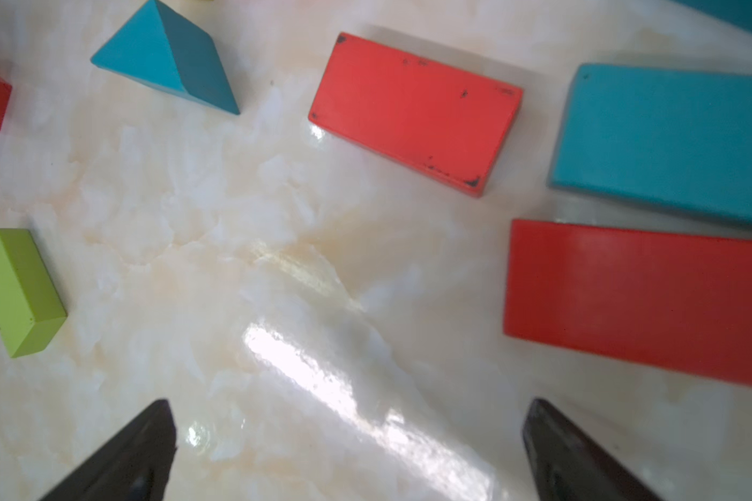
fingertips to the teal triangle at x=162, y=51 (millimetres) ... 131
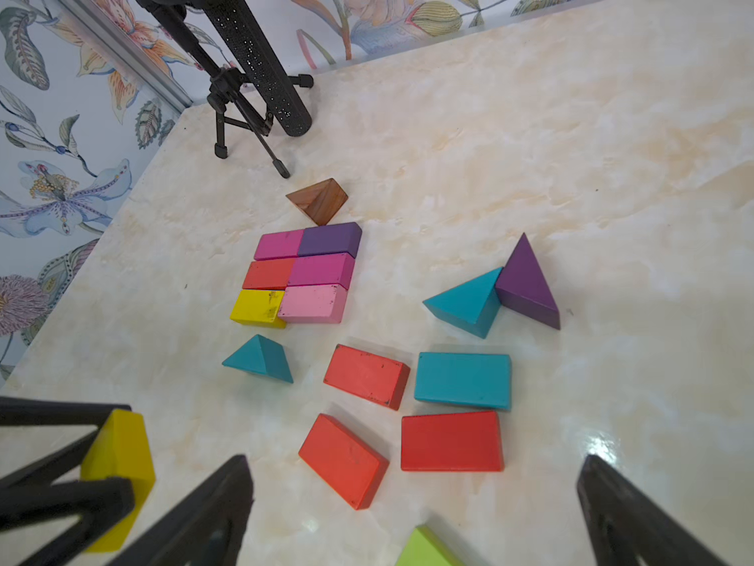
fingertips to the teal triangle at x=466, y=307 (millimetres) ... 131
